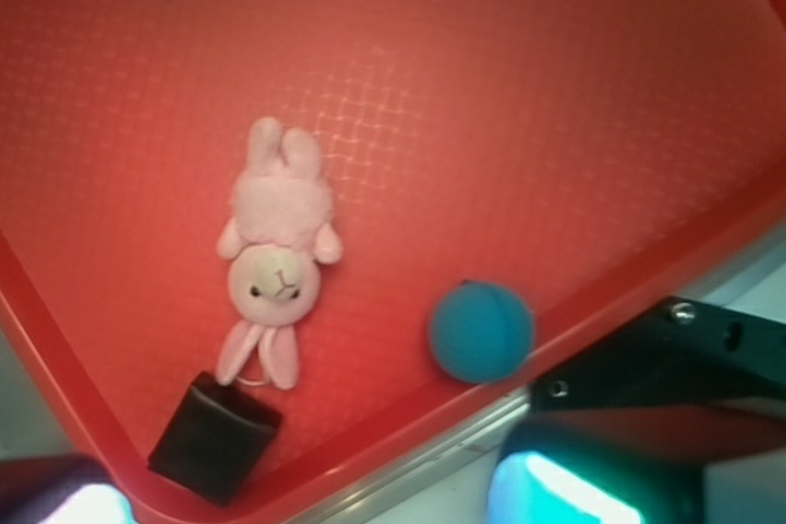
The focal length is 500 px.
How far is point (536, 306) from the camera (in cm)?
22.1
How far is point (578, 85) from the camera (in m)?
0.212
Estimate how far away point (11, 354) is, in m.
0.242
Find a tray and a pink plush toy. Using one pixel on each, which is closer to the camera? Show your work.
Tray: at (569, 125), depth: about 21.4 cm
Pink plush toy: at (277, 234), depth: about 19.2 cm
Comparison: 19.2 < 21.4
Closer to the camera: pink plush toy
